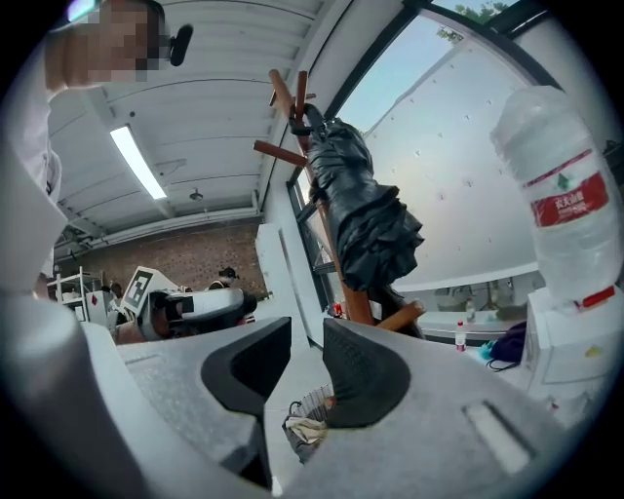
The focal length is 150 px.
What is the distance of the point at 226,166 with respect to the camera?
6.128 ft

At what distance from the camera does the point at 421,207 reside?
749mm

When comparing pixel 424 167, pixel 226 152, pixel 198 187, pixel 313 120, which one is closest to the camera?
pixel 313 120

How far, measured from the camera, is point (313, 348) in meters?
2.109

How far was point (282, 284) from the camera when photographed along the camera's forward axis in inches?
82.39

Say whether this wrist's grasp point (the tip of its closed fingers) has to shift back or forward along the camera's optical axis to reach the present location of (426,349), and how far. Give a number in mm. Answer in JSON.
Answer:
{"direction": "back", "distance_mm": 54}

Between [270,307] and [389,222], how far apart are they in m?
2.535

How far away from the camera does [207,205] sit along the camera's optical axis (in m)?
2.631

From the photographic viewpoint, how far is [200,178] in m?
1.892

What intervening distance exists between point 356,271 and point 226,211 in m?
3.236

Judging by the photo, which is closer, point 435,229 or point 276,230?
point 435,229

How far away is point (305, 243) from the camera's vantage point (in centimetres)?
220.8

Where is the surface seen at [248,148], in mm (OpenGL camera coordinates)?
(-821, 1336, -1694)

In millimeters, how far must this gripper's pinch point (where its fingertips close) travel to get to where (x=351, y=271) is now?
52

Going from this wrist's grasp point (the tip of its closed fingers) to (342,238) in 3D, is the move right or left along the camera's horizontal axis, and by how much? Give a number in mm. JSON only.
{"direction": "right", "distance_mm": 36}

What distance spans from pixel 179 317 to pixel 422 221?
1083mm

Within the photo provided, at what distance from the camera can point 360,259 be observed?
0.353 feet

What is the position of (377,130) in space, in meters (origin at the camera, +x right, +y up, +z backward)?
(0.499, 0.849, -0.843)

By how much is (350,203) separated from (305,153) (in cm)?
15.8

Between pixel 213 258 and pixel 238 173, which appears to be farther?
pixel 213 258

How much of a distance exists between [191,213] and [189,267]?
1139mm

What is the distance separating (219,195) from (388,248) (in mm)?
3129

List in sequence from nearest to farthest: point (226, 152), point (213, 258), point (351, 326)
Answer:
point (351, 326), point (226, 152), point (213, 258)

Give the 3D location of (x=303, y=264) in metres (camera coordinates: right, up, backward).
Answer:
(-0.077, -0.257, -2.149)

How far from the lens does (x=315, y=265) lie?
2.134 meters

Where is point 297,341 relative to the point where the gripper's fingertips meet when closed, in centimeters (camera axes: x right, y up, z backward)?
(-16.4, -141.3, -194.5)

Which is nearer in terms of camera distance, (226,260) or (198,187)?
(198,187)
